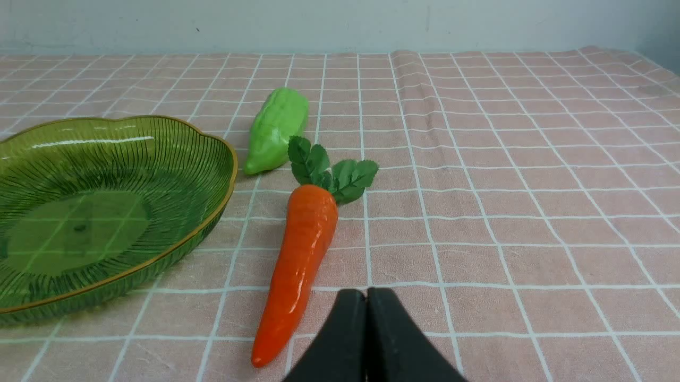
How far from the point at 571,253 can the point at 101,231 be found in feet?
1.166

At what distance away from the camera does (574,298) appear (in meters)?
0.319

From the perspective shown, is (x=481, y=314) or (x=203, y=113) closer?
(x=481, y=314)

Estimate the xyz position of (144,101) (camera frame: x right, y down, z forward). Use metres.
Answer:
(-0.245, -0.117, 0.577)

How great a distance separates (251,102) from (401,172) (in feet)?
0.756

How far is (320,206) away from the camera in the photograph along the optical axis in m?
0.345

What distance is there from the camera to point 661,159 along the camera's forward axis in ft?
1.545

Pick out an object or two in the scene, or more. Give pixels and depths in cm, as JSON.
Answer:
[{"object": "carrot", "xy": [299, 265], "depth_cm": 30.8}]

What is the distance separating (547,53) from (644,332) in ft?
1.773

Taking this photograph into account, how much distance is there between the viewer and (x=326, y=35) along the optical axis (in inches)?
28.17

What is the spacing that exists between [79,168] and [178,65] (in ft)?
0.978

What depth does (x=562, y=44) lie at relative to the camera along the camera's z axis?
73.2cm

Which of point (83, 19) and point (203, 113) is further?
point (83, 19)

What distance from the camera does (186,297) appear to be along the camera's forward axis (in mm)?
318

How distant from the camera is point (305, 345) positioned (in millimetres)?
286

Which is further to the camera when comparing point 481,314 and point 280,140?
point 280,140

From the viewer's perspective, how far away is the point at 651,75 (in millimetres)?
656

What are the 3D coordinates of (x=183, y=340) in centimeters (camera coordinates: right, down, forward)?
(-9.9, 8.4, 28.8)
